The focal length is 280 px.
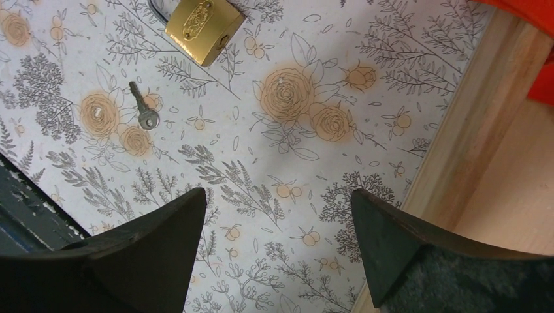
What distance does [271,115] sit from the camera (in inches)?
8.80

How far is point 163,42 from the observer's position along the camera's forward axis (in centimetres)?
22.8

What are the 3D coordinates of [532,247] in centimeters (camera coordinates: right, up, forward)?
(18.1, -6.3, 20.0)

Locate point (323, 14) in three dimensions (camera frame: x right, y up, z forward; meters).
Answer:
(0.031, 0.104, 0.202)

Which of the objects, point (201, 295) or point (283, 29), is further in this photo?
point (201, 295)

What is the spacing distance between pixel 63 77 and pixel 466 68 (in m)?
0.328

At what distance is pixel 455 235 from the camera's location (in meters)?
0.082

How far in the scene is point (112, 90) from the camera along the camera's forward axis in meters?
0.246

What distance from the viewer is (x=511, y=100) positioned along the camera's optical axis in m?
0.145

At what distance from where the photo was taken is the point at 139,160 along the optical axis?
0.833 ft

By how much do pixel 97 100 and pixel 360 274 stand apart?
0.275 meters

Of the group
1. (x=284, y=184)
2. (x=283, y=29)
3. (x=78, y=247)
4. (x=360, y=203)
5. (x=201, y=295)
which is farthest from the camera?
(x=201, y=295)

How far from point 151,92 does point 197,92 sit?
0.043 metres

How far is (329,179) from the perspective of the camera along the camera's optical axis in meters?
0.225

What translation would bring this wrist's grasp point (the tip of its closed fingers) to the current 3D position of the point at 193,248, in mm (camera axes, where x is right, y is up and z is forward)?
(-39, -23, -20)

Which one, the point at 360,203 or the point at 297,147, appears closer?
the point at 360,203

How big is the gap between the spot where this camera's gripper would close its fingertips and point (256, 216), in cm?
10.1

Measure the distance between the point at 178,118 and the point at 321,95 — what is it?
0.396ft

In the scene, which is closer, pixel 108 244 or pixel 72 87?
pixel 108 244

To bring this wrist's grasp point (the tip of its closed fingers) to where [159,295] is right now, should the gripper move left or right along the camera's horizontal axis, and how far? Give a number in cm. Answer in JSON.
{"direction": "left", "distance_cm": 3.9}

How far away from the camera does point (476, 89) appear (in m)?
0.165

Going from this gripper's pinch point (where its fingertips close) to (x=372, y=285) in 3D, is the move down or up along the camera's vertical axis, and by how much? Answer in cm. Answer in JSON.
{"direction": "down", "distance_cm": 3.4}

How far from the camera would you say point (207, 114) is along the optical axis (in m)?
0.233

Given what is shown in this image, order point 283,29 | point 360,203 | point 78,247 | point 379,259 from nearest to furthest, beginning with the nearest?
1. point 78,247
2. point 379,259
3. point 360,203
4. point 283,29

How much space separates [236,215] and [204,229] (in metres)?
0.035

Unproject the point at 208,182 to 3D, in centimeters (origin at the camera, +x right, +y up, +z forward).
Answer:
(-6.2, -2.0, 24.5)

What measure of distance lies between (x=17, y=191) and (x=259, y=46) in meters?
0.291
